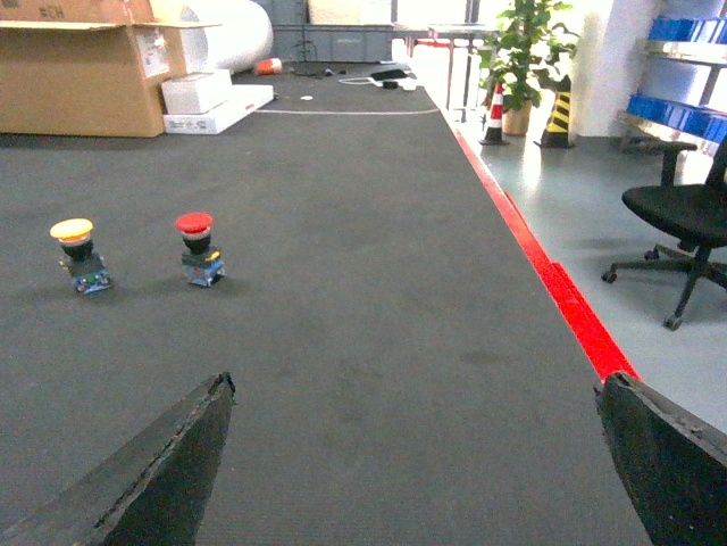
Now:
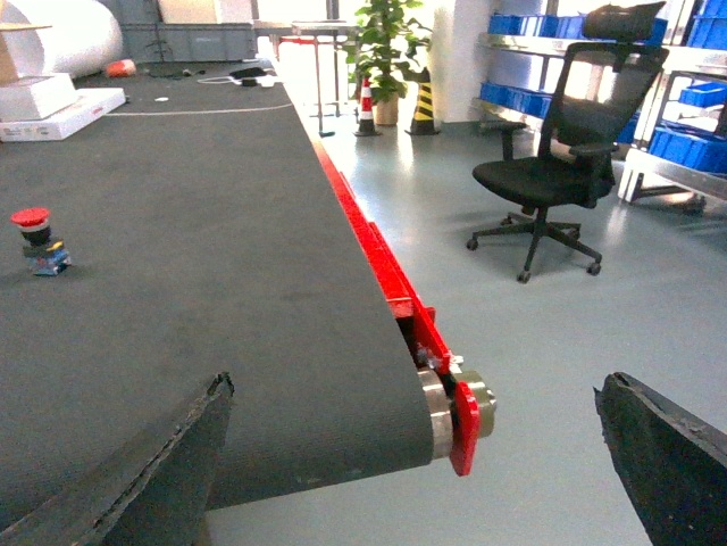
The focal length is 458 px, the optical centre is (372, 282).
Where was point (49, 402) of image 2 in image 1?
hidden
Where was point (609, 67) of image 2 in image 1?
out of view
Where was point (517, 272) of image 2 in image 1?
[664, 316]
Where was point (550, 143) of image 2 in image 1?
[724, 171]
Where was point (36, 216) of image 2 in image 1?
[200, 223]
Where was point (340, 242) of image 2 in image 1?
[520, 286]
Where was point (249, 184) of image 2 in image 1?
[403, 198]
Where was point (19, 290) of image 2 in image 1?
[175, 301]
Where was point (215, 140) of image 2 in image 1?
[362, 144]
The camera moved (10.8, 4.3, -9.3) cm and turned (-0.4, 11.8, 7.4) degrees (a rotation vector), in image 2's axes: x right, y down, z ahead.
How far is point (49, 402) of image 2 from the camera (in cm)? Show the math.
Match in image 1: hidden, so can't triangulate
Depth ≈ 39.3 cm
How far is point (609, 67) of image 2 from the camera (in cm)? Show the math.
Match in image 1: out of view, so can't triangulate
Depth ≈ 205.0 cm
